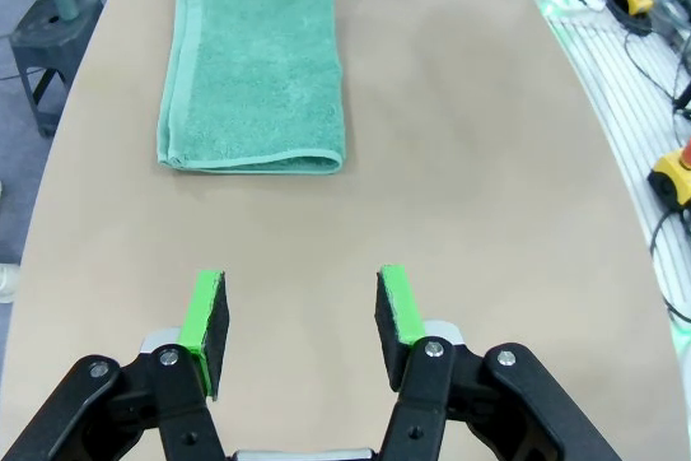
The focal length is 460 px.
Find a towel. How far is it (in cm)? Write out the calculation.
Pixel: (255, 33)
Endpoints: (172, 38), (335, 38)
Span in the image = 335 - 172 = 163 px
Actual span: about 18.1 cm
Depth = focal length * actual span / span in the image = 460 * 18.1 / 163 = 51.1 cm
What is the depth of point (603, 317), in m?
0.335
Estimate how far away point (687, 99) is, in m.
0.598
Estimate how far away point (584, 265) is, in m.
0.363
